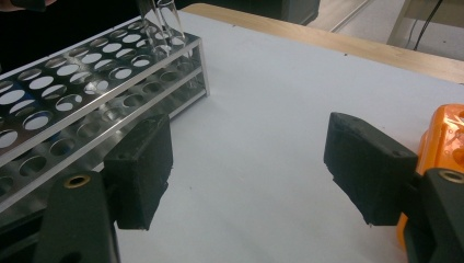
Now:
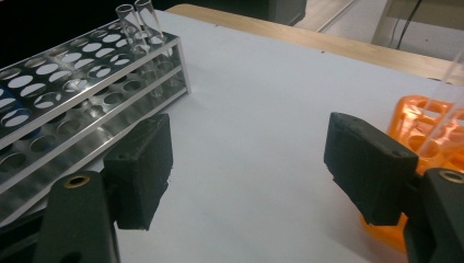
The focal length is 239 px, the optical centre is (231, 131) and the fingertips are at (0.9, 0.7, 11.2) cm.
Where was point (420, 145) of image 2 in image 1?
out of view
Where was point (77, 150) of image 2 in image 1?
[96, 154]
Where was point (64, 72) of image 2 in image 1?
[84, 73]
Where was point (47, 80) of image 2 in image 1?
[68, 81]
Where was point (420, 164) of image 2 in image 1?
out of view
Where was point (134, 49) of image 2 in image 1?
[154, 50]
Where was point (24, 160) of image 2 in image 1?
[45, 164]
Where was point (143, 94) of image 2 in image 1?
[163, 97]
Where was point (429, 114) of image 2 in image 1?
out of view
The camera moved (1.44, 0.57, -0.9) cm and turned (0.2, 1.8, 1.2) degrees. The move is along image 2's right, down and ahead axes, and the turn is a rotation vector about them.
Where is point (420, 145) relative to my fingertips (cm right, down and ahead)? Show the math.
Same point in image 1: out of view, so can't triangulate
Depth ≈ 16.8 cm
Right of the camera = (x − centre x) × depth / focal length = (420 − 231) × 16.8 / 239 = 13.3 cm
Down from the camera = (y − centre y) × depth / focal length = (145 − 131) × 16.8 / 239 = 1.0 cm
From the fingertips = (right, down, depth) − fingertips = (13.3, 1.0, 16.8) − (0.9, 0.7, 11.2) = (12.4, 0.3, 5.6) cm
Between the fingers? no
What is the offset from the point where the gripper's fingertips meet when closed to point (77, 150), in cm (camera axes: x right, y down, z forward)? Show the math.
Same point in image 1: (96, 154)
Lens distortion: small
With the camera's turn undone = (96, 154) rotated by (-0.2, -1.8, -1.2) degrees = (86, 158)
Disparity in x = 86 − 77 = 9 px, too small to triangulate
Depth ≈ 21.8 cm
Right of the camera ≈ -14.3 cm
Down from the camera ≈ 1.8 cm
From the fingertips = (right, down, depth) − fingertips = (-14.3, 1.8, 21.8) − (0.9, 0.7, 11.2) = (-15.2, 1.1, 10.6) cm
Between the fingers? no
